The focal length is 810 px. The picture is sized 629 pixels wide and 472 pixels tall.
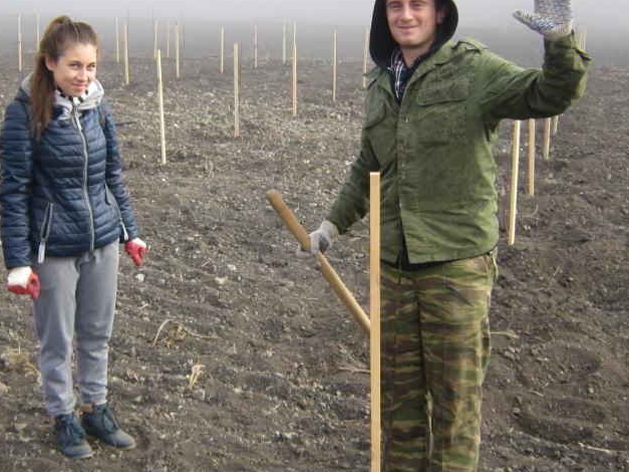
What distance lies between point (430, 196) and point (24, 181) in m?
1.31

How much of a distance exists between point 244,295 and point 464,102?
2.70 metres

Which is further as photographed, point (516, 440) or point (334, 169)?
point (334, 169)

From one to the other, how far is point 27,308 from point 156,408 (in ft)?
4.67

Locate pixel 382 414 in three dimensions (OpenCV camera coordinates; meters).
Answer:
(0.22, 0.58, 2.70)

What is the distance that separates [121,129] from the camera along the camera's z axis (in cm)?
931

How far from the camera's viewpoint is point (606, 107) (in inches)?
513

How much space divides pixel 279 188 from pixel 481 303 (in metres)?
5.02

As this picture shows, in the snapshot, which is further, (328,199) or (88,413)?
(328,199)

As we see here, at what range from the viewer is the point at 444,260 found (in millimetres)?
2384

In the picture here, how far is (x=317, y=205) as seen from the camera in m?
6.87

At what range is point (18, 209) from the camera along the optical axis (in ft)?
8.47

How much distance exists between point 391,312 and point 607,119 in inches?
403

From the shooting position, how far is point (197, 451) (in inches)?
120

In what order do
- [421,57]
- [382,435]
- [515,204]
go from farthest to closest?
[515,204]
[382,435]
[421,57]

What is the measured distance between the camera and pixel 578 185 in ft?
25.4

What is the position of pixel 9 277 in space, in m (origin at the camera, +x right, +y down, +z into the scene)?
(-0.96, 0.13, 2.47)

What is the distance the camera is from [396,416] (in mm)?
2596

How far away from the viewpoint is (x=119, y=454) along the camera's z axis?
9.78 feet

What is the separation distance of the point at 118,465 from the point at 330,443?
824 millimetres

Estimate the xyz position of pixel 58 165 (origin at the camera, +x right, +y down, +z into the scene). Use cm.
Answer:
(-86, -24, 265)

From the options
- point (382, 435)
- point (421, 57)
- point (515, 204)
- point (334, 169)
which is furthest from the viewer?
point (334, 169)

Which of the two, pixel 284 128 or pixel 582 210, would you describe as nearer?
pixel 582 210
